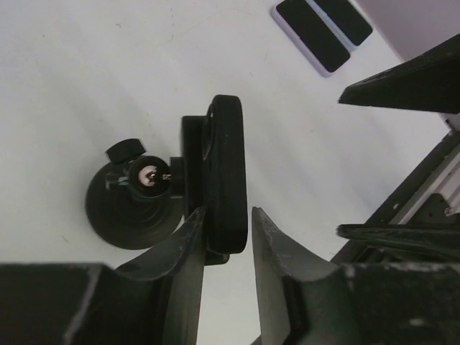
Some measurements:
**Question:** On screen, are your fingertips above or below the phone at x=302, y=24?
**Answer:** below

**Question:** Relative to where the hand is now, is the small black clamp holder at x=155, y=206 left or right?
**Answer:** left

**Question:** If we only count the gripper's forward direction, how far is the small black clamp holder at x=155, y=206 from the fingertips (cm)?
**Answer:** 9.9 cm

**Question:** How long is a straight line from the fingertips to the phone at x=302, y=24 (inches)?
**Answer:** 17.0 in

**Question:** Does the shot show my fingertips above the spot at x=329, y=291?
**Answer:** yes

